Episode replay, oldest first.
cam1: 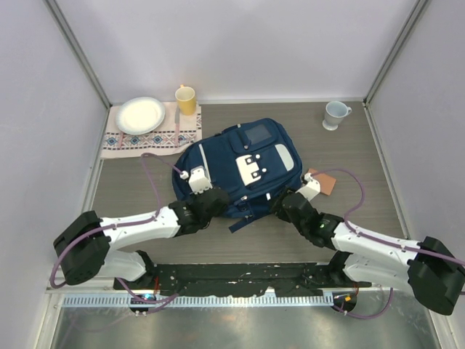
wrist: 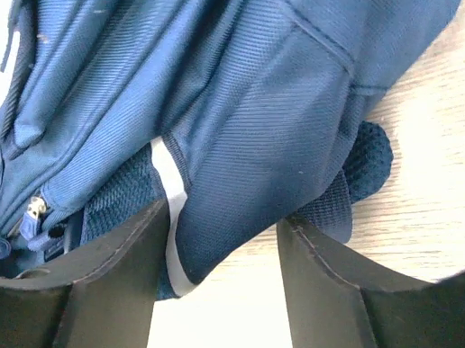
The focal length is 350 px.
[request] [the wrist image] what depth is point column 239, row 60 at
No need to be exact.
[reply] around 0.11 metres
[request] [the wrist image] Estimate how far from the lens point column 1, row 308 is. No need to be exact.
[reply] around 0.05 metres
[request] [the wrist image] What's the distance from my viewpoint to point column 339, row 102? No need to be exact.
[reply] around 0.11 metres
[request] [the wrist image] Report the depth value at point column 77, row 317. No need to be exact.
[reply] around 0.06 metres
